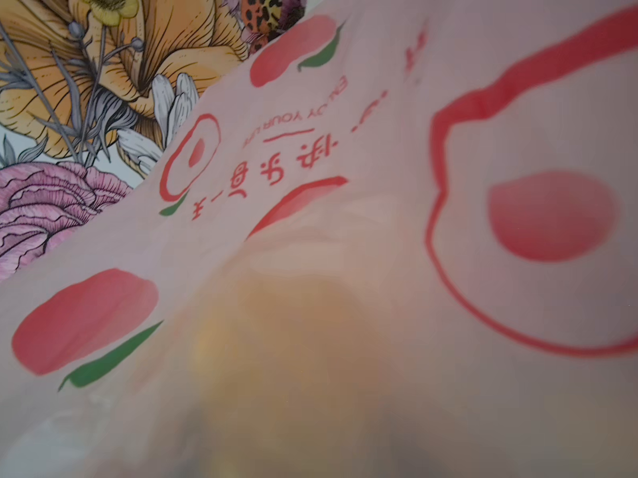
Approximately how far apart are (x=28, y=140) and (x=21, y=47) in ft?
0.315

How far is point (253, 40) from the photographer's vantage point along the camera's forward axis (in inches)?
17.58

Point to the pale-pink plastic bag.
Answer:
(374, 124)

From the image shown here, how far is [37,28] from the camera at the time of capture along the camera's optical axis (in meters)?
0.288

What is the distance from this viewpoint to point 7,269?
1.101 ft

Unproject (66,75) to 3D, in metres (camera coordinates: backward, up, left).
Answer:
(-0.315, 0.192, 0.315)

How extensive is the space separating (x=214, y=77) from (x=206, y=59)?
0.076ft

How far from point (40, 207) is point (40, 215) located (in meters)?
0.011

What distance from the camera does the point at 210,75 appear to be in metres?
0.421

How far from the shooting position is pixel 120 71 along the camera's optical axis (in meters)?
0.347

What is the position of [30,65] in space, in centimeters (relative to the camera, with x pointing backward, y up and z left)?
(-29.2, 19.1, 33.9)

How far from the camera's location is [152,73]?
371 mm

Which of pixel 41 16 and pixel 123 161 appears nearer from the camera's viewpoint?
pixel 41 16

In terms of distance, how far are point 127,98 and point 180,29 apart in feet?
0.386

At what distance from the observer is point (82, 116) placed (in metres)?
0.337

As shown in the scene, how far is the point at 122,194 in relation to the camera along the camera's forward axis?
1.304 feet
